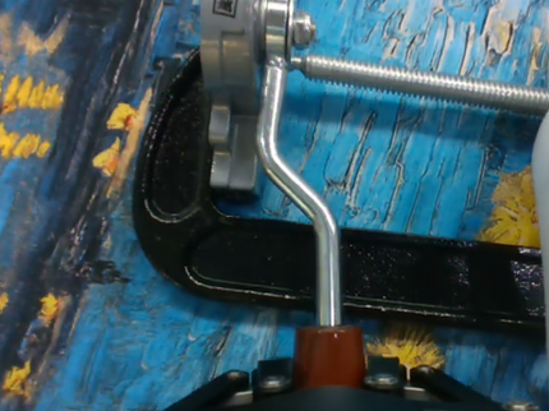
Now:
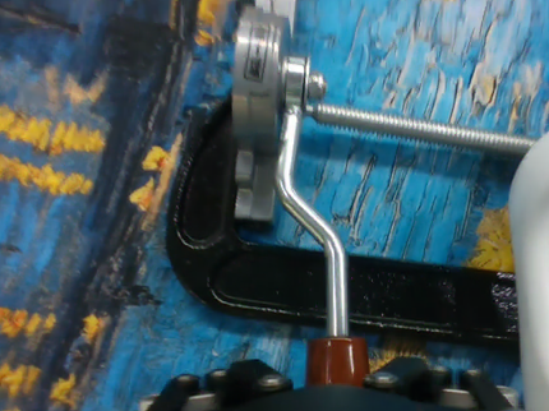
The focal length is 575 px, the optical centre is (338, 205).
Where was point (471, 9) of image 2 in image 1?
out of view
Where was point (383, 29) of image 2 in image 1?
out of view
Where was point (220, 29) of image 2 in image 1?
out of view
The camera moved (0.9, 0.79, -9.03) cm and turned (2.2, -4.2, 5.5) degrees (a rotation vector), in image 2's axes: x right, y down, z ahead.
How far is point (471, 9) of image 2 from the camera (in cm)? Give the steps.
Match in image 1: out of view, so can't triangulate
Depth ≈ 43.2 cm
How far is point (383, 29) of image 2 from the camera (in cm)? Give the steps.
Match in image 1: out of view, so can't triangulate
Depth ≈ 43.2 cm
